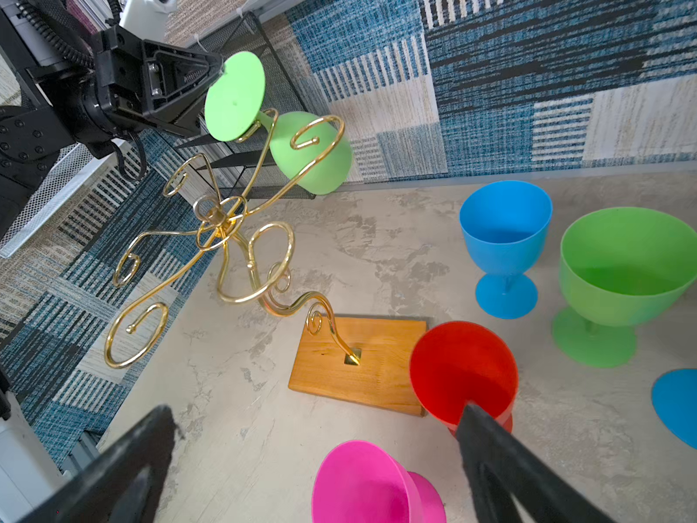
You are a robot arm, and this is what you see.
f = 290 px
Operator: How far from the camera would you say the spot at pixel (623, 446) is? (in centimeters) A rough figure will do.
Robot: Estimated at 33 centimeters.
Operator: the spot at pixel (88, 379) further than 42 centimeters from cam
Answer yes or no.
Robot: yes
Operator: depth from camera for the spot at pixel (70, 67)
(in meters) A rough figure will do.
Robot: The spot at pixel (70, 67) sits about 0.26 meters away.
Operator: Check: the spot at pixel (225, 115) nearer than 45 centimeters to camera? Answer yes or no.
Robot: yes
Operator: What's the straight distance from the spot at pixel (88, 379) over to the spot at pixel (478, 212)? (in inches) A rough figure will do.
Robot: approx 34 inches
